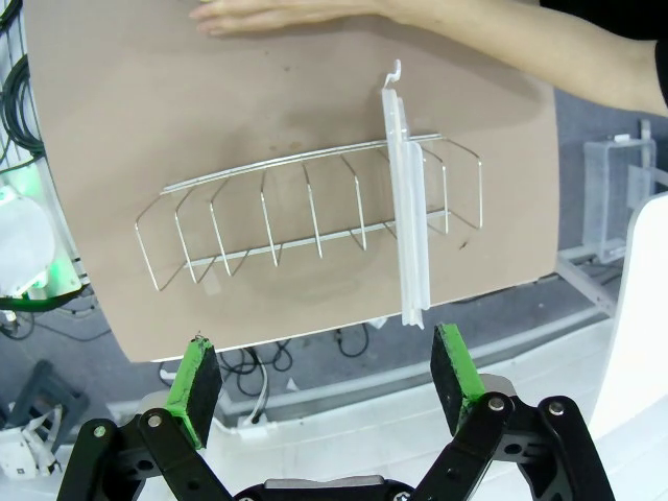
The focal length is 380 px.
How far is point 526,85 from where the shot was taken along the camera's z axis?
36.8 cm

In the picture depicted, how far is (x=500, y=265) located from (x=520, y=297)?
136.2cm

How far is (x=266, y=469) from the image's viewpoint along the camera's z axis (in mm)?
1383

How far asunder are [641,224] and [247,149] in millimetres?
611

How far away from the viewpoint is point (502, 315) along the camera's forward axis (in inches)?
64.75

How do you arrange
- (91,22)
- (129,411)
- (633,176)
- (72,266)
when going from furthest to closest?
(129,411)
(633,176)
(72,266)
(91,22)

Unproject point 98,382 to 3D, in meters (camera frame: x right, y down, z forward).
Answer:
(-1.182, 0.620, 1.538)

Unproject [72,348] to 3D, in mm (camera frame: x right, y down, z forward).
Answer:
(-1272, 437, 1465)

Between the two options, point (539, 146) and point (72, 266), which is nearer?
point (539, 146)

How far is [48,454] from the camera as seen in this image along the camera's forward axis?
1149mm

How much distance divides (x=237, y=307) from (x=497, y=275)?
0.322 m

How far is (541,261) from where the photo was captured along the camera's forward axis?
0.450 m

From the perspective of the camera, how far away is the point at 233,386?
161.8 centimetres

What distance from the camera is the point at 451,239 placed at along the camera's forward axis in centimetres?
42.5

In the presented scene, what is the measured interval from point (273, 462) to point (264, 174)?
4.625 ft

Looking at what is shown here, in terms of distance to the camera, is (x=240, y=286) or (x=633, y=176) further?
(x=633, y=176)

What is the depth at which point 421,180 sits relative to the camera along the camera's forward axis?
23.7 centimetres
